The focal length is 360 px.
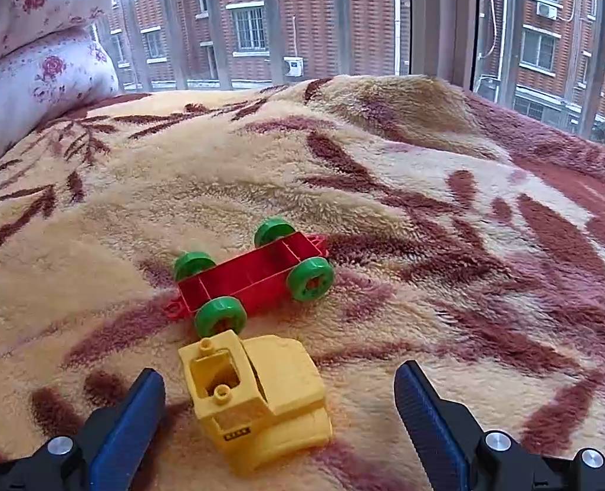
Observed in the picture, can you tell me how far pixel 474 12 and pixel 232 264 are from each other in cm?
30.3

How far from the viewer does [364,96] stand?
0.283m

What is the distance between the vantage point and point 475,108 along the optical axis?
0.260 meters

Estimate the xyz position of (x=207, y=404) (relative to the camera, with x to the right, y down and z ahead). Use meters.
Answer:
(-0.025, 0.042, 0.087)

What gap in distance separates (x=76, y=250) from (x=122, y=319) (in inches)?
2.93

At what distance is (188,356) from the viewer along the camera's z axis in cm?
9.8

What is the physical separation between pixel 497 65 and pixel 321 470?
1.463 ft

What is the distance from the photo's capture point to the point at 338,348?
0.134m

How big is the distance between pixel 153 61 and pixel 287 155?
21.56 inches

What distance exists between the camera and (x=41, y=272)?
0.172 m

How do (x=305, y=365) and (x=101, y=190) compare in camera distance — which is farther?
(x=101, y=190)

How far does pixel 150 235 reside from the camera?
0.632 ft

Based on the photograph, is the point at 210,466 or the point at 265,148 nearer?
the point at 210,466

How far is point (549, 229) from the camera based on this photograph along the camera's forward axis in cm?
17.6

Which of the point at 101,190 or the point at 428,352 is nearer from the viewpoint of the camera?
the point at 428,352

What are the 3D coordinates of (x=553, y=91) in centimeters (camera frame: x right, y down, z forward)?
(30.0, -19.0, 32.8)

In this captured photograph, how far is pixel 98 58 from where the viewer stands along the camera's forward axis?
42.6cm
